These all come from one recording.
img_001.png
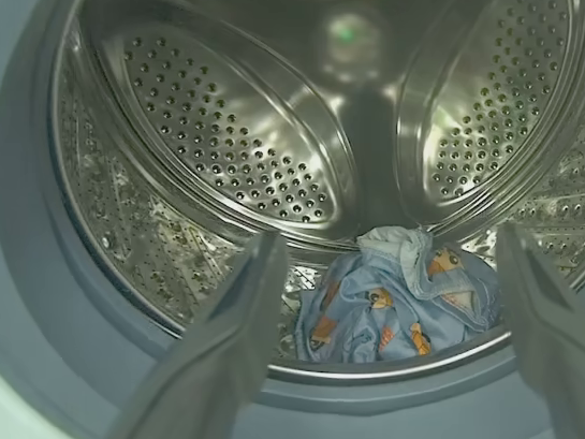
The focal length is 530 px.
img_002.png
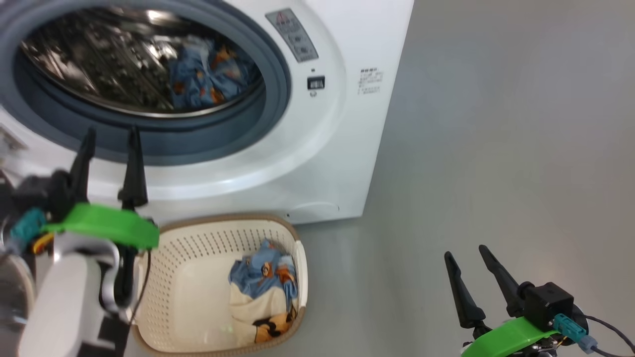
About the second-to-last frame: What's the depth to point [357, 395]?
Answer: 13.0 inches
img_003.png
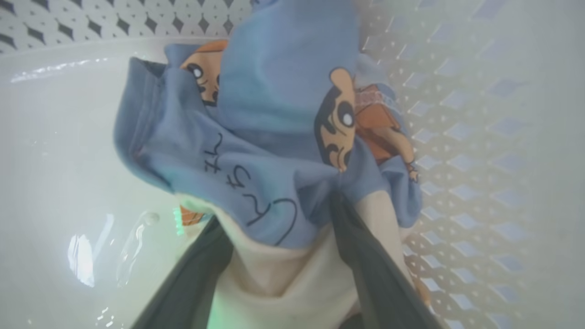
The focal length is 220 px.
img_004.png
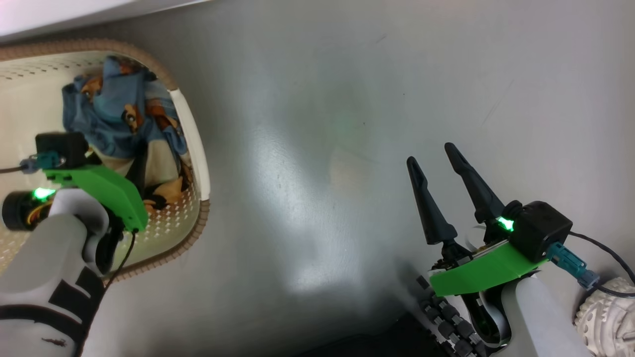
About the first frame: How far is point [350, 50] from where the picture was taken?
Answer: 18.8 inches
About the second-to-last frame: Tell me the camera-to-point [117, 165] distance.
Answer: 4.8 inches
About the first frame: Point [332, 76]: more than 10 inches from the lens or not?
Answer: Yes
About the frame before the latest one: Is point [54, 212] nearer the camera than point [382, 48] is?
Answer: Yes
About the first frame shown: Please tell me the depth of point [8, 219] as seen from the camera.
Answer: 7.9 inches
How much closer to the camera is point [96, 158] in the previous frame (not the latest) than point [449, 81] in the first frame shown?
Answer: 14.8 inches
